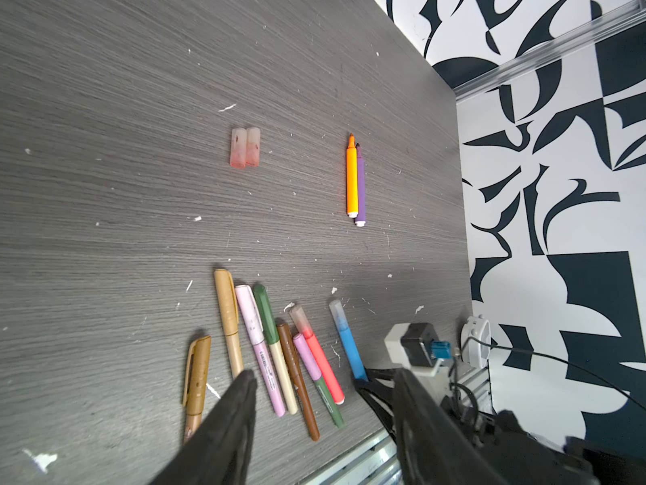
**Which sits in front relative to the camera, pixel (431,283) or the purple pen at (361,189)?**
the purple pen at (361,189)

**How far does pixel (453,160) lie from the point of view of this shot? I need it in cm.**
about 71.7 cm

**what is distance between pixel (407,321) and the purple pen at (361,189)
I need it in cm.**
about 24.4 cm

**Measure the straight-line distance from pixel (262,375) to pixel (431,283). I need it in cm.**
about 40.7 cm

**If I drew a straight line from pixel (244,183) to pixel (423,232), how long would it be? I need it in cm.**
about 40.3 cm

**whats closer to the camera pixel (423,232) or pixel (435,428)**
pixel (435,428)

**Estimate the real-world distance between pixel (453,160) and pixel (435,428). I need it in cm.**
about 76.5 cm

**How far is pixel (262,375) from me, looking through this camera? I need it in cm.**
about 28.4 cm

